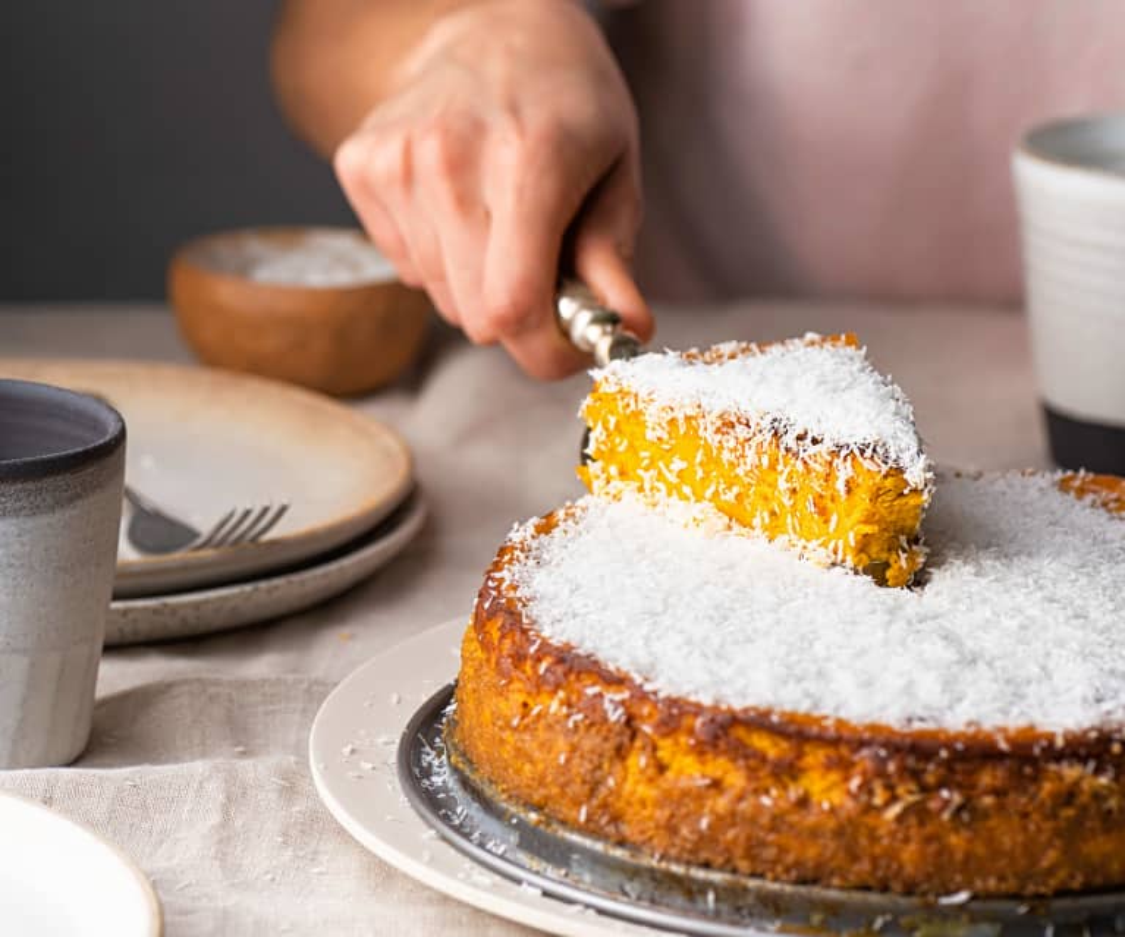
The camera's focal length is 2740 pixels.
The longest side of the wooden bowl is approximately 0.111m.
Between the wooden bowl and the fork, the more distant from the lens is the wooden bowl.
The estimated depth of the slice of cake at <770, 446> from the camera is 0.787m.
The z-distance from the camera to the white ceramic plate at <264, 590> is 0.899m.
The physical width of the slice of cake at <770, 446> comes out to 0.058m.
